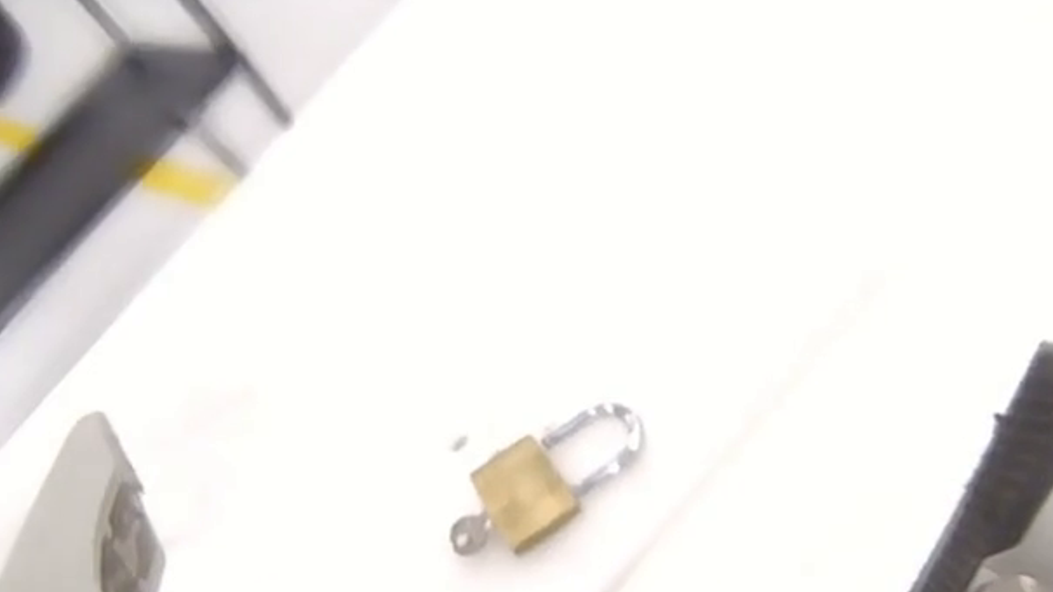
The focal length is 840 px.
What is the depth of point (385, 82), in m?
0.622
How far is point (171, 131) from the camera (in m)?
1.143
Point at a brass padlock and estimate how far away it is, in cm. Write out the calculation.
Location: (528, 502)
Endpoints: (451, 540), (639, 421)
Span in pixels = √((639 − 451)² + (540 − 421)²) = 222 px
Physical span ≈ 9.8 cm
Depth = focal length × physical span / span in pixels = 840 × 9.8 / 222 = 37.1 cm
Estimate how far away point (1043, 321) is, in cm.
32.4
